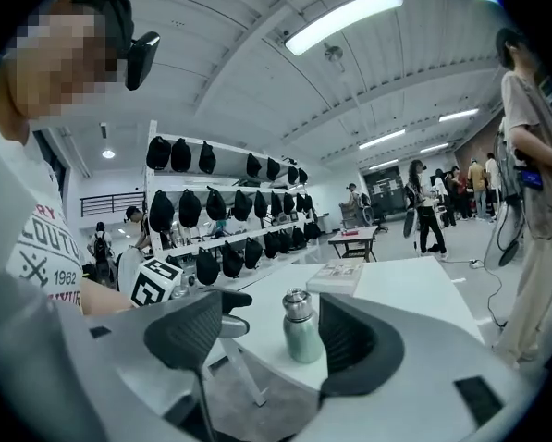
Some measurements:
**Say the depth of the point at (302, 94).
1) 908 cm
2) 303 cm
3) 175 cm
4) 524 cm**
3

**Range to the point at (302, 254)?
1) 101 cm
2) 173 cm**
2

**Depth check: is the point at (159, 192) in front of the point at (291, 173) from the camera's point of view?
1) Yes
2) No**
1

